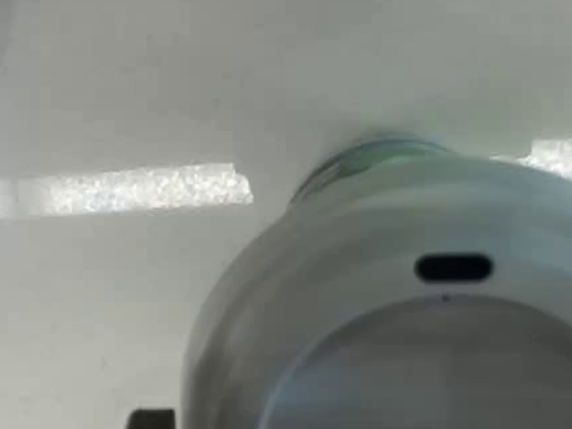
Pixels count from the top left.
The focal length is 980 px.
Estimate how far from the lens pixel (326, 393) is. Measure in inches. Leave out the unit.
5.8
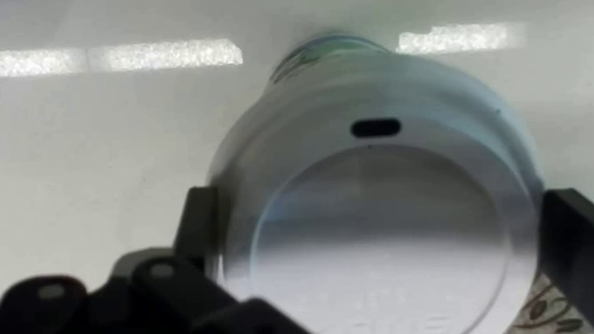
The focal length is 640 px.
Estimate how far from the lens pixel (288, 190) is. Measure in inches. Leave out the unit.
5.8
